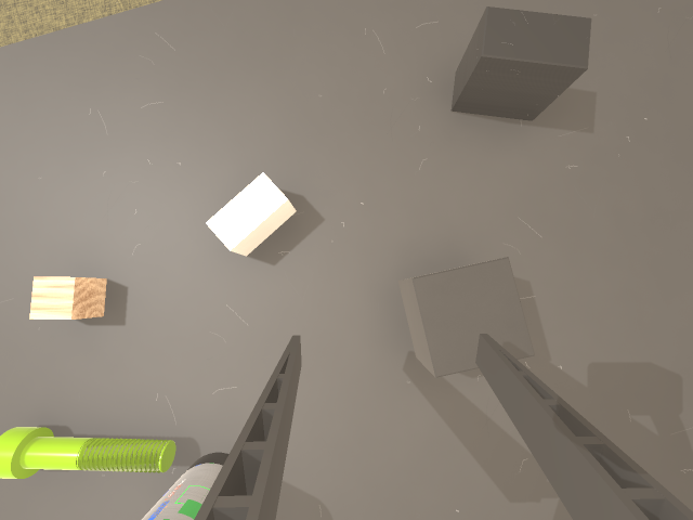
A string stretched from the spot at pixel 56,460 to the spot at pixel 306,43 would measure 355 mm.
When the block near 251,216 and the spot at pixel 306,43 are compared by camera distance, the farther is the spot at pixel 306,43.
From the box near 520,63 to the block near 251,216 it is 195 mm.
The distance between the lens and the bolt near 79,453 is 218 mm.
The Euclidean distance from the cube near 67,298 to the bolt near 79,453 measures 104 mm.
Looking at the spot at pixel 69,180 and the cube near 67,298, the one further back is the spot at pixel 69,180.
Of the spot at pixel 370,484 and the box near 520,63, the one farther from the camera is the spot at pixel 370,484.
